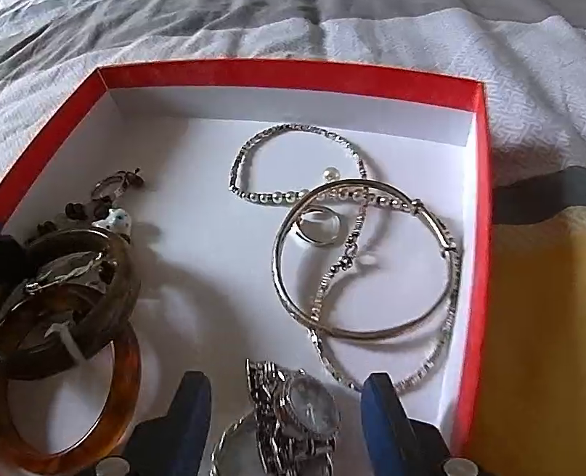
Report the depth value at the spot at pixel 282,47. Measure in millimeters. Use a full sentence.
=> The estimated depth of the spot at pixel 282,47 from the camera is 278 mm.
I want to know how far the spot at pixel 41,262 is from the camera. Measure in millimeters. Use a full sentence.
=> The spot at pixel 41,262 lies at roughly 179 mm from the camera.
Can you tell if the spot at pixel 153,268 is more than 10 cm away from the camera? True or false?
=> True
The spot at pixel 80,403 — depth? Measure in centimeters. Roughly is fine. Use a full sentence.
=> Seen from the camera, the spot at pixel 80,403 lies at a depth of 15 cm.
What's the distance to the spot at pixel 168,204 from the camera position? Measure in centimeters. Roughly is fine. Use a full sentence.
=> The spot at pixel 168,204 sits 20 cm from the camera.
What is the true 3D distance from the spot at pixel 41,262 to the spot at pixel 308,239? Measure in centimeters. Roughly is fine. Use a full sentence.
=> The distance from the spot at pixel 41,262 to the spot at pixel 308,239 is 12 cm.
